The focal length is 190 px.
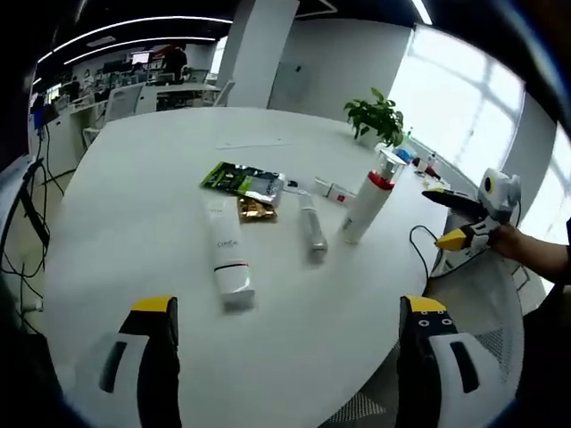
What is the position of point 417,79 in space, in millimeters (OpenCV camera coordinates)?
(1689, -1754, 1551)

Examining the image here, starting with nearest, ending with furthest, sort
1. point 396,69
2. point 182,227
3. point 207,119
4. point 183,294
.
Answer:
1. point 183,294
2. point 182,227
3. point 207,119
4. point 396,69

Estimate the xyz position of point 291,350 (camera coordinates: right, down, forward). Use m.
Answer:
(0.002, 0.151, 0.167)

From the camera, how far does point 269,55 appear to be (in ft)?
7.123

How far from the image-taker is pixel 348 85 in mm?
2289

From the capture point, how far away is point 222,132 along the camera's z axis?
1.914 ft

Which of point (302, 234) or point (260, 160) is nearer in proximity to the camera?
point (302, 234)

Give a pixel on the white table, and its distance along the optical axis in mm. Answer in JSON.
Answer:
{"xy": [134, 223], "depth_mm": 226}

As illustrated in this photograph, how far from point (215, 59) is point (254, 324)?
19.883ft

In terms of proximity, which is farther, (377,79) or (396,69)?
(377,79)

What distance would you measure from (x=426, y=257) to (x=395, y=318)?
8.46 inches

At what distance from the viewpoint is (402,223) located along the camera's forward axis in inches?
17.16

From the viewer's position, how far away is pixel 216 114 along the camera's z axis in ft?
2.511

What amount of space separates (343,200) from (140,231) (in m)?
0.398

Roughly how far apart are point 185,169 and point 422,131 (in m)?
2.588

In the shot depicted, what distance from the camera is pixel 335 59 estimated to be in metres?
2.236

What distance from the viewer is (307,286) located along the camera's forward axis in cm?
23.9

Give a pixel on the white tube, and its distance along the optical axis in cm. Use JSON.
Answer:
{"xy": [227, 254], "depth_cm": 21.0}

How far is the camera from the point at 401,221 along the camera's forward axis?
1.455 ft
